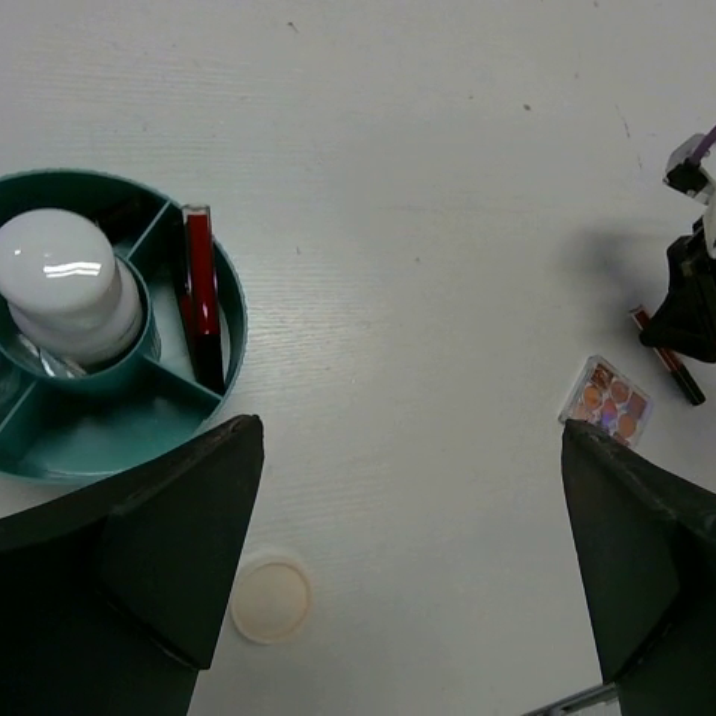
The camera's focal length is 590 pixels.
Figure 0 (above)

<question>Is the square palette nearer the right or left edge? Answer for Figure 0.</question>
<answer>Right.</answer>
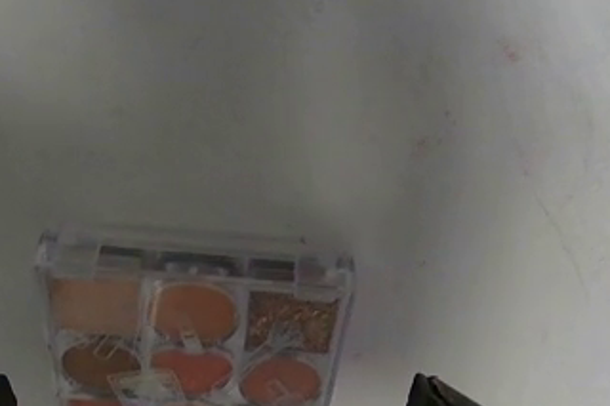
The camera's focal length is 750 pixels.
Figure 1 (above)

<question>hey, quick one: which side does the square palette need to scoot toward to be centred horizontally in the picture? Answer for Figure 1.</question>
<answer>Right.</answer>
